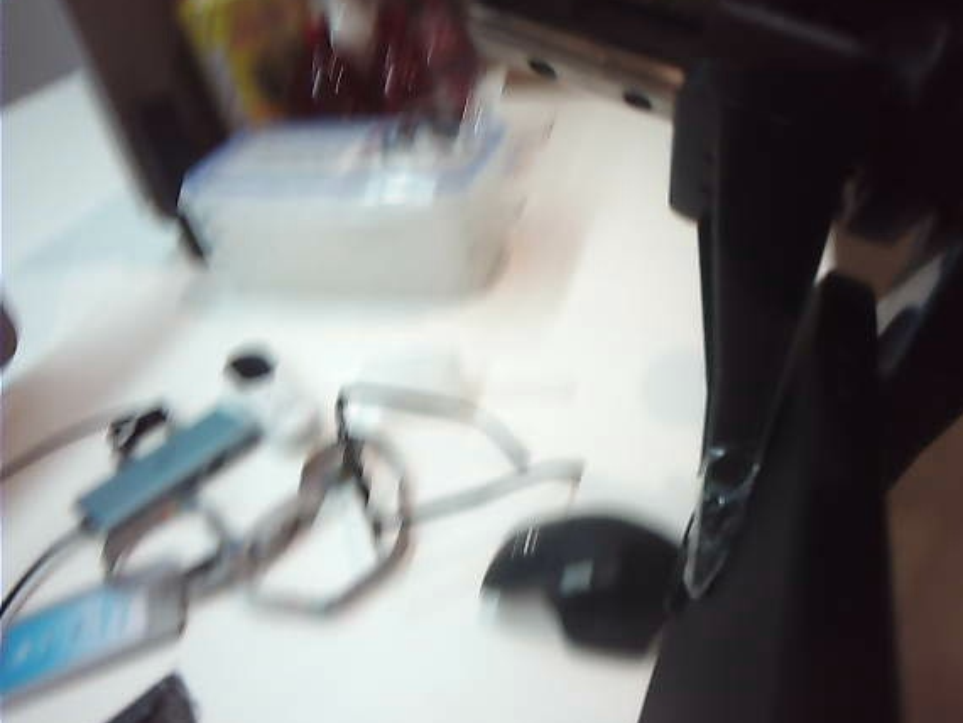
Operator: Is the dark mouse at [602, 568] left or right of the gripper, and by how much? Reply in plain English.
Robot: Relative to the jaws, the side-to-side position of the dark mouse at [602, 568] is 32 millimetres right.
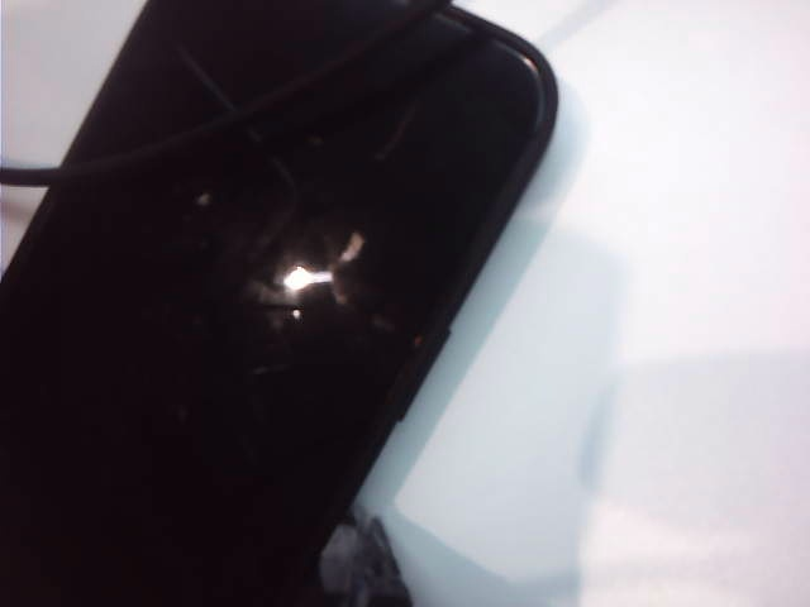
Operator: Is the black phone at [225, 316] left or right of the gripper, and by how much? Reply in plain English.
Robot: Relative to the jaws, the side-to-side position of the black phone at [225, 316] is 27 millimetres left.
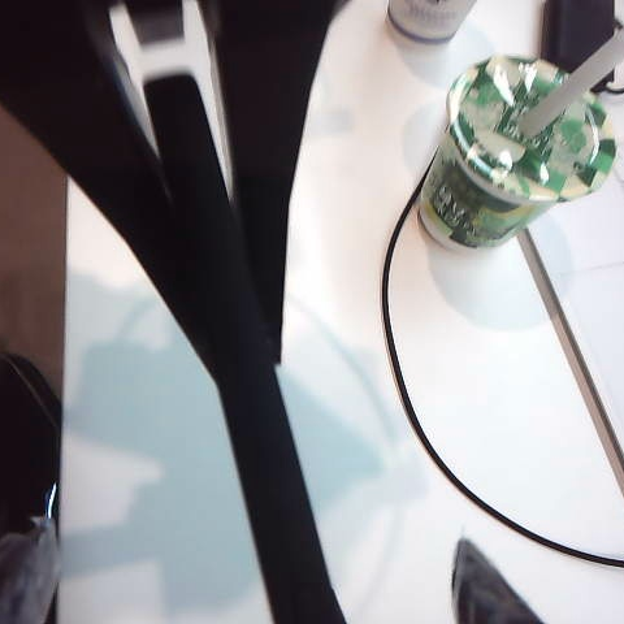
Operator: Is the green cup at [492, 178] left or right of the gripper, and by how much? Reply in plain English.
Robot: Relative to the jaws, the side-to-side position of the green cup at [492, 178] is 95 millimetres right.
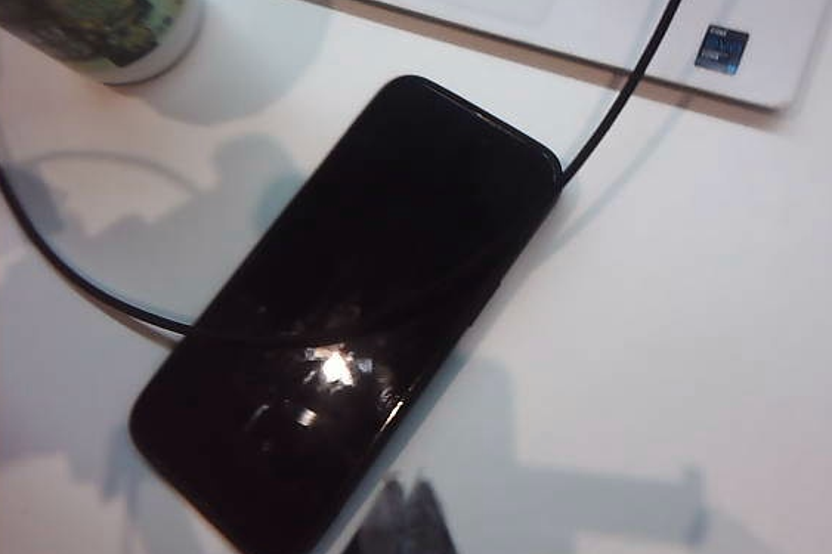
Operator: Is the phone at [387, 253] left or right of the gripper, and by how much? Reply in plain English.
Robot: Relative to the jaws, the side-to-side position of the phone at [387, 253] is 21 millimetres left.
